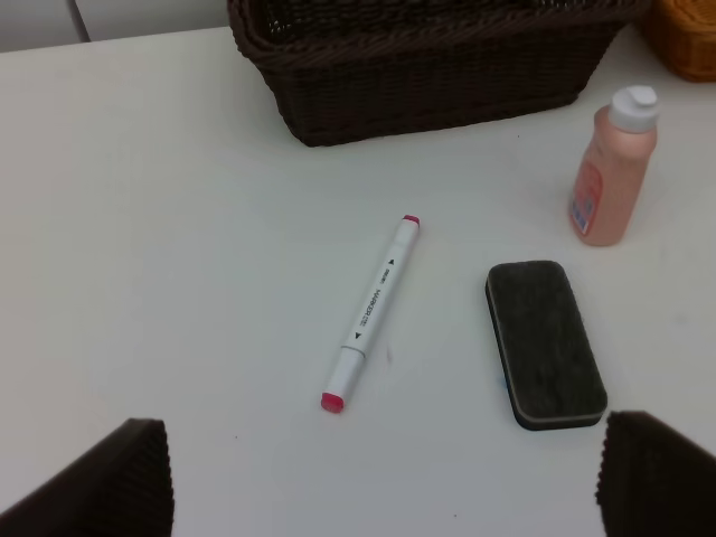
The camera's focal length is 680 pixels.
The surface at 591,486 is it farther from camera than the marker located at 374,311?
No
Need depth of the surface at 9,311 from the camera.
About 18.5 inches
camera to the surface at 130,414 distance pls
About 16.6 inches
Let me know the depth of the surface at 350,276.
About 18.9 inches
